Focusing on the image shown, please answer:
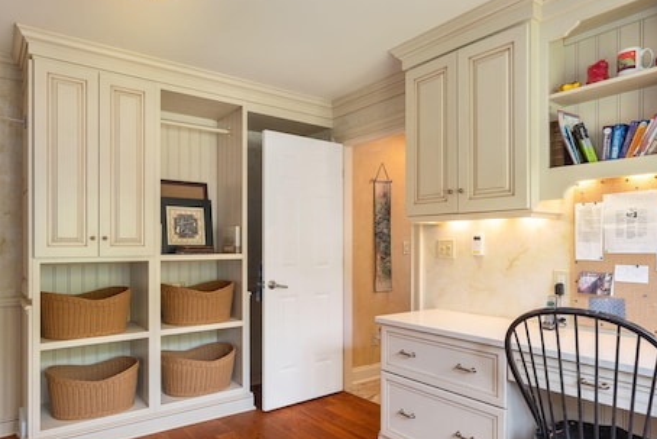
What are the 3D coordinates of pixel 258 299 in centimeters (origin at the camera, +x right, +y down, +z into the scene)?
(-53, 60, 323)

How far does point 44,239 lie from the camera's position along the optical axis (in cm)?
240

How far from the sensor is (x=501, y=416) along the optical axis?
1.96 meters

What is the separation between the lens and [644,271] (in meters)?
2.03

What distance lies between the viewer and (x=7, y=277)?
2.68m

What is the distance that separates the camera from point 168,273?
328 cm

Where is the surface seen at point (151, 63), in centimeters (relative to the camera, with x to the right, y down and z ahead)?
(-113, -99, 283)

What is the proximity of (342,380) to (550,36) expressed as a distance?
2.71m

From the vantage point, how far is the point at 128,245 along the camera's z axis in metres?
2.68

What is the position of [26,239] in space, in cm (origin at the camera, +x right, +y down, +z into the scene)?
(-178, 12, 249)

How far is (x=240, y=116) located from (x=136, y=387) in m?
2.08

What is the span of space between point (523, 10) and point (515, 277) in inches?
52.4

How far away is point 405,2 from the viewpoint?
2293 millimetres

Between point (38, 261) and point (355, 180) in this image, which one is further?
point (355, 180)

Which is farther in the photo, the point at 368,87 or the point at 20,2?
the point at 368,87

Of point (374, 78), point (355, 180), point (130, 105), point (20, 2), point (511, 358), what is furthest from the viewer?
point (355, 180)

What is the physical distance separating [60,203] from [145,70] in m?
1.00

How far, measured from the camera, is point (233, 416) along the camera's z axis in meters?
3.00

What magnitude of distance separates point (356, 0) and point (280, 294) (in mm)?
1944

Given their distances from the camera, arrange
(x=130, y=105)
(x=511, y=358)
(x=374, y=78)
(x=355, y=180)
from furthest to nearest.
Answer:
1. (x=355, y=180)
2. (x=374, y=78)
3. (x=130, y=105)
4. (x=511, y=358)

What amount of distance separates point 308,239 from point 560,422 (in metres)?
2.02

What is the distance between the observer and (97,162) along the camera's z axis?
8.56ft

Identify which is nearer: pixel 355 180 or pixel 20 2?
pixel 20 2
